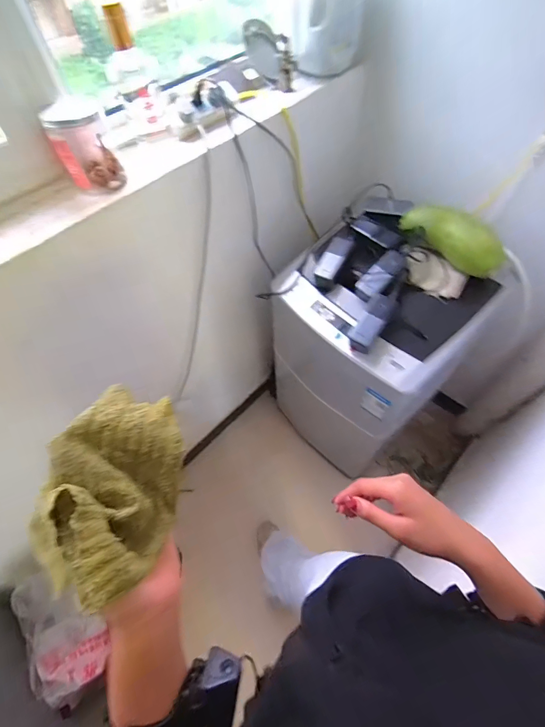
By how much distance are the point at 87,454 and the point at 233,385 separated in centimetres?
126.2

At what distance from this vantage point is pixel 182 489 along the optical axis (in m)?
1.401

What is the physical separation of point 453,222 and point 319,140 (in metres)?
0.661

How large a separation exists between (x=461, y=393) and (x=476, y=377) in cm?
11.3

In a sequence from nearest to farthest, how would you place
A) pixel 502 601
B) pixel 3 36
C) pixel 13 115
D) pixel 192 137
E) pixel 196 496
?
pixel 502 601 → pixel 3 36 → pixel 13 115 → pixel 192 137 → pixel 196 496

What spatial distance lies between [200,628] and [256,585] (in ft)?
0.839

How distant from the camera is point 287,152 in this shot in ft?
2.624

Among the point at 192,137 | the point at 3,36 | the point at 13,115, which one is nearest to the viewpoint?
the point at 3,36

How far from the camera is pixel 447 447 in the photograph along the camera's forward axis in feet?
4.423

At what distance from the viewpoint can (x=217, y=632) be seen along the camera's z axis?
130.6 cm

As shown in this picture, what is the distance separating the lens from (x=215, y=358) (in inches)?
59.03

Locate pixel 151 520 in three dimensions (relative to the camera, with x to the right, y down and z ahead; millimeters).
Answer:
(-96, 125, 270)

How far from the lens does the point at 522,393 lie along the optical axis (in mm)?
1070

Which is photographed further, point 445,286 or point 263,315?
point 263,315

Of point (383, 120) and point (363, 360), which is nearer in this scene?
point (363, 360)

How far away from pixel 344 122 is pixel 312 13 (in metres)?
0.409

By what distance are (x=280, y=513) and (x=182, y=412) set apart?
624 millimetres

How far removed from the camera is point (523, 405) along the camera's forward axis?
3.619 ft

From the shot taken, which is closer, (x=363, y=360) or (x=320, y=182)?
(x=363, y=360)

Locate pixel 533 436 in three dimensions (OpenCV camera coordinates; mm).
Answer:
(874, 245, 1138)

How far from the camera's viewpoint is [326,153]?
1182 mm

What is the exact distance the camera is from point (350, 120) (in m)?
1.064

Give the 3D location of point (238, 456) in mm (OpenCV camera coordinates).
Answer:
(-152, 417, 1526)
